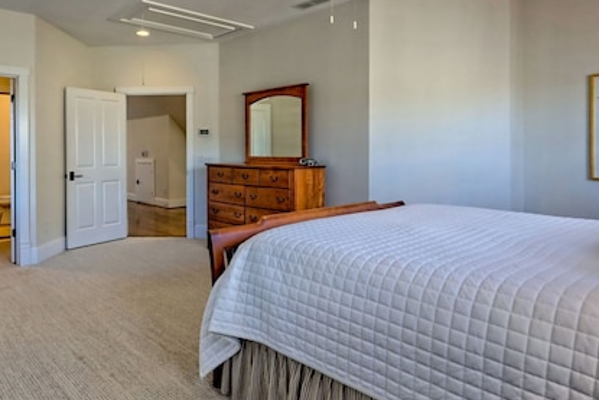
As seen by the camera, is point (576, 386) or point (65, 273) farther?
point (65, 273)

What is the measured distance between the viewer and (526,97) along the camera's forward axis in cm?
434

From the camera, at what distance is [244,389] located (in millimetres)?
2026

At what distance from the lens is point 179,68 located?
546 centimetres

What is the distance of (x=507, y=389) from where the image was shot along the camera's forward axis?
1249mm

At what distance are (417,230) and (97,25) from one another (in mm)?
4139

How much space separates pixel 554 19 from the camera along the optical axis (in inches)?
162

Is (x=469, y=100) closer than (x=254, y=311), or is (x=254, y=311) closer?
(x=254, y=311)

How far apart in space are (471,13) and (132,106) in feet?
21.2

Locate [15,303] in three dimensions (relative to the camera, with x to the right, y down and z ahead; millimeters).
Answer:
(-2206, 808, 3096)

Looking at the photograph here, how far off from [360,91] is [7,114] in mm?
5703

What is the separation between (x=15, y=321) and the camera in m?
2.80

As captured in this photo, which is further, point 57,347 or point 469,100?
point 469,100

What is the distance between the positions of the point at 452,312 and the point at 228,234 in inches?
41.8

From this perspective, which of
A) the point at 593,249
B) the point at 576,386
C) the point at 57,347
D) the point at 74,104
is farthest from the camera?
the point at 74,104

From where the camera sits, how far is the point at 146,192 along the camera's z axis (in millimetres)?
8764

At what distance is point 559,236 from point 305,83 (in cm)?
313

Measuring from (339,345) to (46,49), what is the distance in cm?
449

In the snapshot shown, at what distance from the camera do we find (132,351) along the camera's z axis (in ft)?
8.11

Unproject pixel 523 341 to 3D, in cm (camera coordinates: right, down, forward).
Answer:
(56, 35, 123)

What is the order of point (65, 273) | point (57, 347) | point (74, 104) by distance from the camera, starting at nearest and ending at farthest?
point (57, 347) → point (65, 273) → point (74, 104)

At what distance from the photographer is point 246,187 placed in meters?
4.69

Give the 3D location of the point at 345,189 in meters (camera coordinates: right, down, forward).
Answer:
(0.44, -0.12, 4.41)
